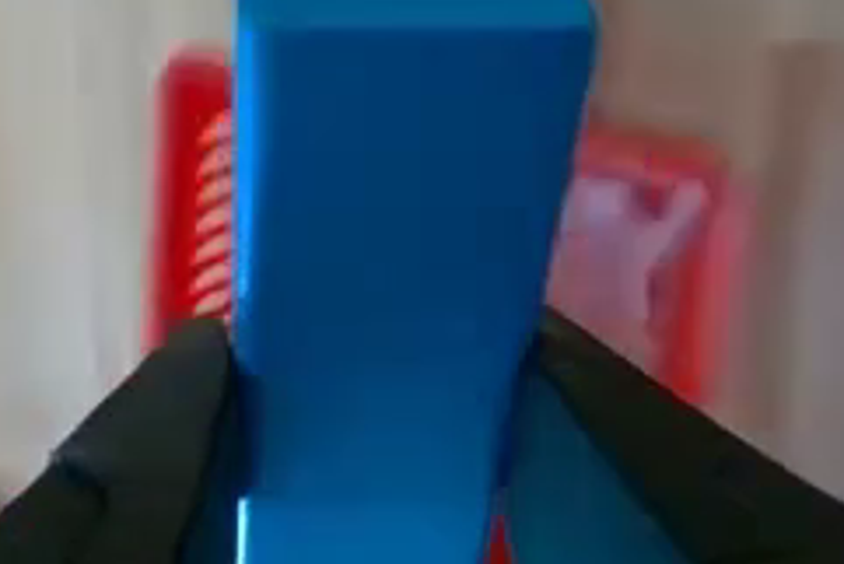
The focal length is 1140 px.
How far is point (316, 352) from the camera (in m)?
0.091
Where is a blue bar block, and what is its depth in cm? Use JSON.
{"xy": [411, 36], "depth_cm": 7.6}
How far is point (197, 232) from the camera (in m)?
0.242
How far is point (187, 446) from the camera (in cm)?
7.6
